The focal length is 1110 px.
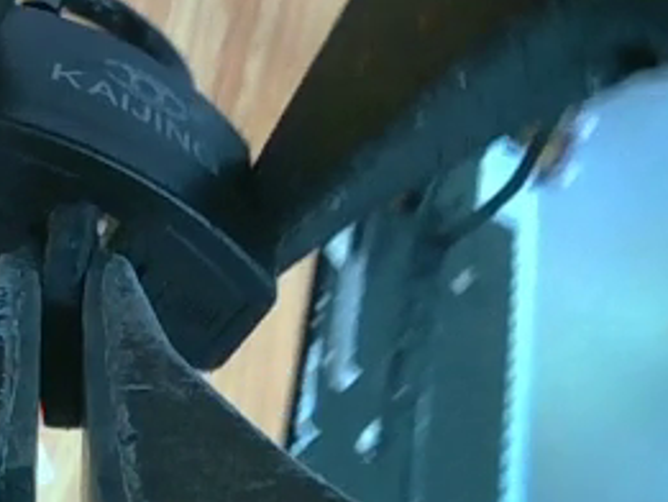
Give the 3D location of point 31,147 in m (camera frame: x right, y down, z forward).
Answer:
(-0.042, -0.014, 0.151)

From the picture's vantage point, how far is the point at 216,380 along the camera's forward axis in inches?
18.34

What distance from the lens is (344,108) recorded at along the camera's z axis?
6.96 inches

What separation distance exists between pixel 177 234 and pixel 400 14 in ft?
0.169

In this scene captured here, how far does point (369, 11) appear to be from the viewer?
0.188 m

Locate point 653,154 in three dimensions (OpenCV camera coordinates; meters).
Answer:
(0.193, -0.062, 0.747)

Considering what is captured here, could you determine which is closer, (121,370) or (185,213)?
(121,370)

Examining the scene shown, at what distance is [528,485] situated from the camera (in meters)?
0.567

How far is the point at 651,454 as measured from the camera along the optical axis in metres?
0.641

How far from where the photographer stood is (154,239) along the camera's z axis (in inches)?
6.27

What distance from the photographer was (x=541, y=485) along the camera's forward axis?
574 millimetres

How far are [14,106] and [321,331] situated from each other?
1.206ft

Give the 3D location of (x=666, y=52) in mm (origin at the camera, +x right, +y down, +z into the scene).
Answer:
(40, -25, 148)

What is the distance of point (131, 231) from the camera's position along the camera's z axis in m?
0.159

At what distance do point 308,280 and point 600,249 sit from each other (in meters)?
0.221

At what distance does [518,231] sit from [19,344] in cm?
54.0

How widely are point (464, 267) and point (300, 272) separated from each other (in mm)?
107

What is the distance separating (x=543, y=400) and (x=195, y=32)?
0.253 meters

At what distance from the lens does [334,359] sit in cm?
51.4
